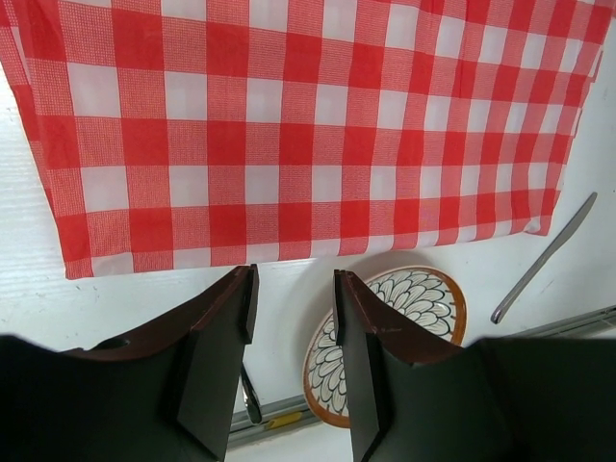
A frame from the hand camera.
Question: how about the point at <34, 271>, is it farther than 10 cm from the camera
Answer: Yes.

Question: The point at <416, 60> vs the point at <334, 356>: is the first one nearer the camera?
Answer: Yes.

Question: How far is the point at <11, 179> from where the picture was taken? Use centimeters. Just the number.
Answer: 24.5

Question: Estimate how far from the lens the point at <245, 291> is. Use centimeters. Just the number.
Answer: 14.1

